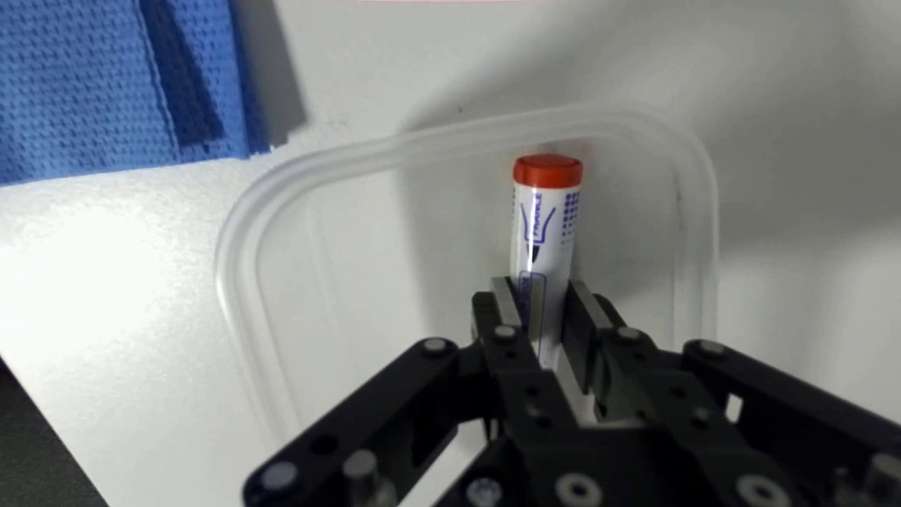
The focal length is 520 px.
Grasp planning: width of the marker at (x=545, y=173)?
Approx. 19 mm
